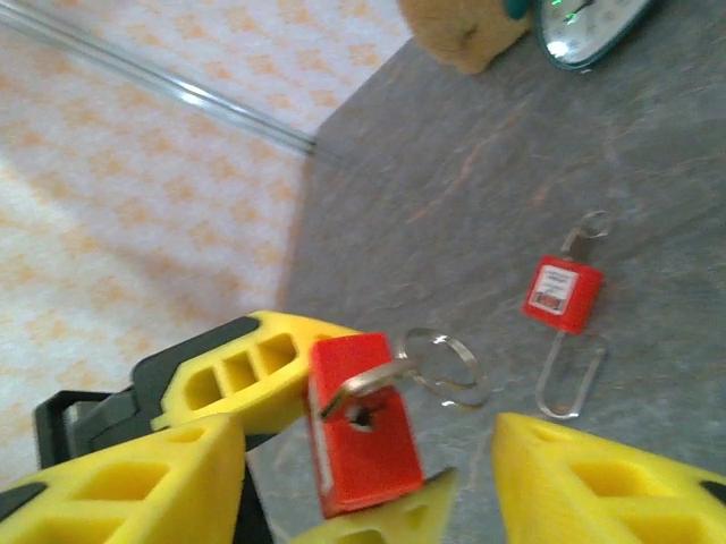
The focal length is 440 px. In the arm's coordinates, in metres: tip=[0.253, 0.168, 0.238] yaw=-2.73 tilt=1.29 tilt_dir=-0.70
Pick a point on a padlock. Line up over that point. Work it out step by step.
Padlock: pixel (366, 464)
Spot straight below the gripper: (414, 441)
Gap right in the picture ≈ -0.009 m
Gap up in the picture ≈ -0.004 m
Picture right, in the arm's axes = (cos(yaw), sin(yaw)) = (cos(-2.73), sin(-2.73)) = (-0.916, -0.400)
Picture up, in the arm's axes = (-sin(yaw), cos(yaw)) = (0.400, -0.916)
Move = gap right × picture right + gap up × picture up = -0.009 × (-0.916, -0.400) + (-0.004) × (0.400, -0.916) = (0.007, 0.007) m
New position = tip + move = (0.253, 0.168) + (0.007, 0.007) = (0.260, 0.175) m
Distance to move = √(0.007² + 0.007²) = 0.010 m
Lined up already (within 0.02 m)? 0.010 < 0.02, so yes
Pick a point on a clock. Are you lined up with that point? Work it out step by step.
Clock: pixel (579, 31)
Spot straight below the gripper: (414, 441)
Gap right in the picture ≈ 0.020 m
Gap up in the picture ≈ 0.308 m
Picture right, in the arm's axes = (cos(yaw), sin(yaw)) = (cos(-2.73), sin(-2.73)) = (-0.916, -0.400)
Picture up, in the arm's axes = (-sin(yaw), cos(yaw)) = (0.400, -0.916)
Move = gap right × picture right + gap up × picture up = 0.020 × (-0.916, -0.400) + 0.308 × (0.400, -0.916) = (0.105, -0.290) m
New position = tip + move = (0.253, 0.168) + (0.105, -0.290) = (0.358, -0.122) m
Distance to move = √(0.105² + (-0.290)²) = 0.308 m
Lined up (within 0.02 m)? 0.308 ≥ 0.02, so no
